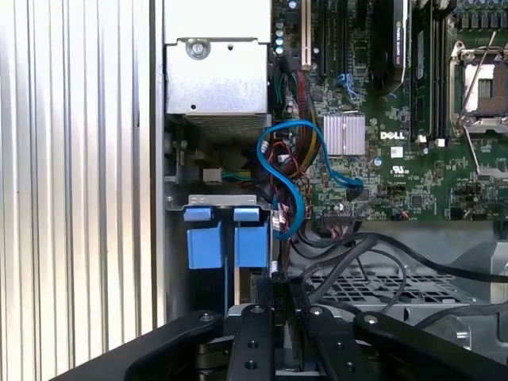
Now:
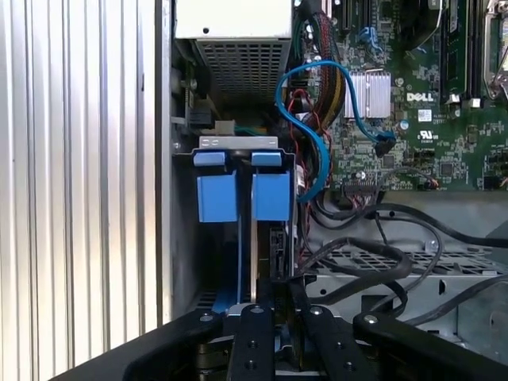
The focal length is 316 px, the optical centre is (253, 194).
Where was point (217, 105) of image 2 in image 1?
[207, 150]
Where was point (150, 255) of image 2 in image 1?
[146, 280]
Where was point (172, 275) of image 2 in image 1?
[166, 315]
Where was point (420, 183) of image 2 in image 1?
[392, 214]
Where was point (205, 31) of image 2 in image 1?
[193, 107]
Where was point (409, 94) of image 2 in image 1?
[382, 133]
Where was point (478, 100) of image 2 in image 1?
[443, 140]
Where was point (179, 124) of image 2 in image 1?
[171, 181]
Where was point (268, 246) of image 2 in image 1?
[249, 287]
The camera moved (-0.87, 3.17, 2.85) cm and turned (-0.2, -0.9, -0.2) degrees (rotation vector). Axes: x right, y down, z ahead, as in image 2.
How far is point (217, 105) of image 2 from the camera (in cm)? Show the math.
Same point in image 1: (207, 150)
Lens distortion: small
Corrected for the turn = (207, 150) rotated by (0.2, 0.9, 0.2) degrees = (212, 149)
Shift in y = 149 - 105 = 44 px
Pixels from centre = 149 - 194 = -45 px
Depth = (focal length * move down - pixels from centre * move ahead) / shift = (316 * 3.17 - (-45) * 2.85) / 44 = (1001.72 - (-128.25)) / 44 = 1129.97 / 44 = 25.7 cm
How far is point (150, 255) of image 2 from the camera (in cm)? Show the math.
Same point in image 1: (146, 280)
Lens distortion: small
Corrected for the turn = (146, 280) rotated by (0.2, 0.9, 0.2) degrees = (151, 278)
Shift in y = 278 - 255 = 23 px
Pixels from centre = 278 - 194 = 84 px
Depth = (focal length * move down - pixels from centre * move ahead) / shift = (316 * 3.17 - 84 * 2.85) / 23 = (1001.72 - 239.4) / 23 = 762.32 / 23 = 33.1 cm
